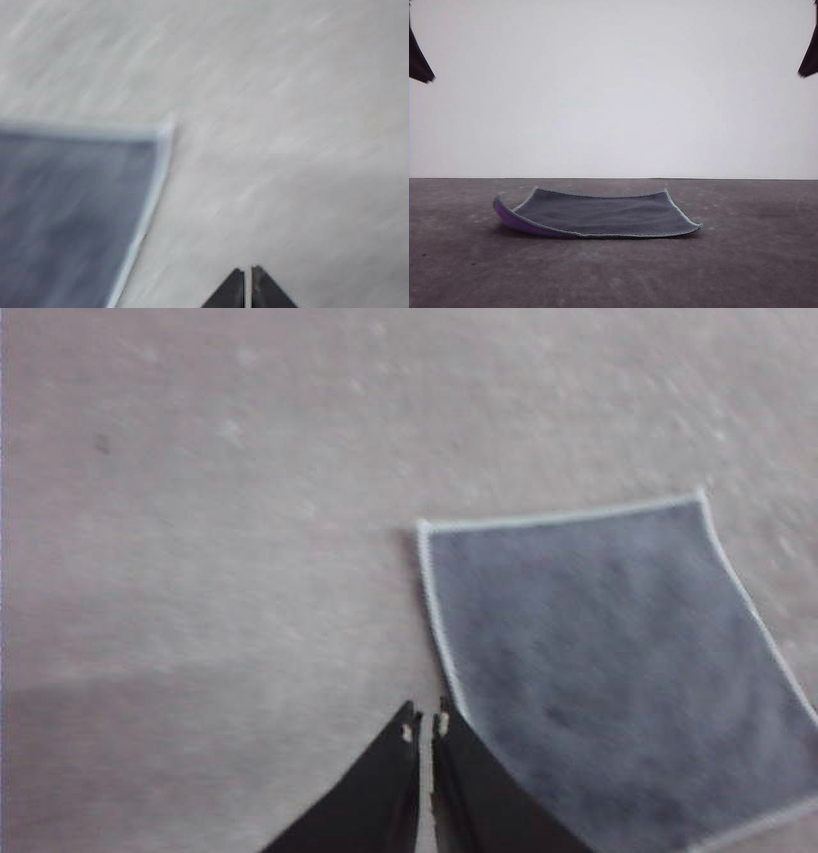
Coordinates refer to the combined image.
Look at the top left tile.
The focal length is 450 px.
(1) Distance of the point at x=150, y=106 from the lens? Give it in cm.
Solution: 43.8 cm from the camera.
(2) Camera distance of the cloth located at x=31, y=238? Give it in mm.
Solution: Roughly 389 mm from the viewpoint.
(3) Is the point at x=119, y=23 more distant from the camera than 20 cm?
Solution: yes
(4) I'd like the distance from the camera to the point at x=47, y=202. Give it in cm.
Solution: It's about 40.6 cm away.
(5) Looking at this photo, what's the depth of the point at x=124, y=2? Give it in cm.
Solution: Maybe 53.4 cm.
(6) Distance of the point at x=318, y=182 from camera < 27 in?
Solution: yes
